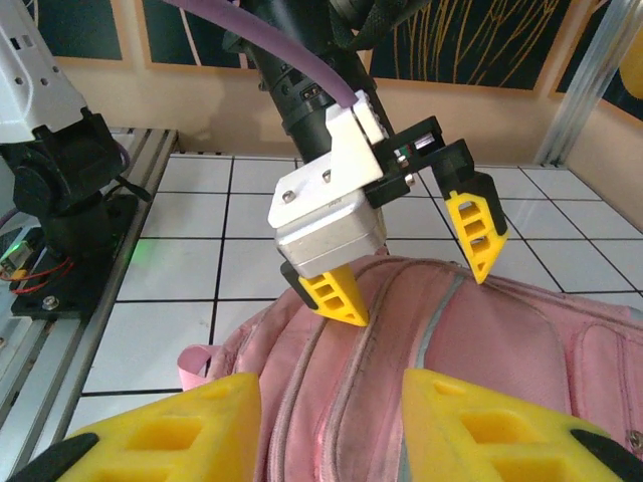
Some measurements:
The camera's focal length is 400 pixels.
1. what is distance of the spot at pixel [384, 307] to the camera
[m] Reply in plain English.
The depth of the spot at pixel [384, 307] is 0.285 meters.
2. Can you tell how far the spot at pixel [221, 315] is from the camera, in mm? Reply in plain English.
The distance between the lens and the spot at pixel [221, 315] is 393 millimeters.
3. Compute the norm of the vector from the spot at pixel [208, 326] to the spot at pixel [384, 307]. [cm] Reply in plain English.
The actual distance between the spot at pixel [208, 326] and the spot at pixel [384, 307] is close to 18.4 centimeters.
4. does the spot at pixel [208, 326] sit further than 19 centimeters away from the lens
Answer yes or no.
yes
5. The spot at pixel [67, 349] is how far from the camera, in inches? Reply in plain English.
Measured from the camera, the spot at pixel [67, 349] is 13.7 inches away.
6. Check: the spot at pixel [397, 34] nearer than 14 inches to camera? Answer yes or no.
no
